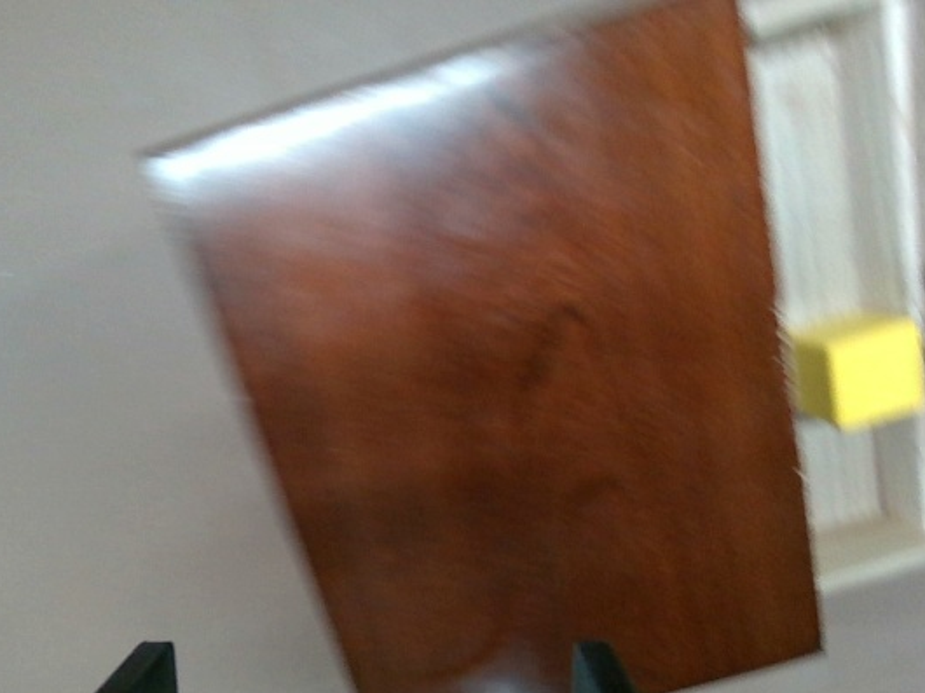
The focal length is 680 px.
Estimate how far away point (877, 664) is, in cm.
62.0
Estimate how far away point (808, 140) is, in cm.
38.3
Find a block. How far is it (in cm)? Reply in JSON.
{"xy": [856, 370], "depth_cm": 36.6}
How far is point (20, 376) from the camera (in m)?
0.523
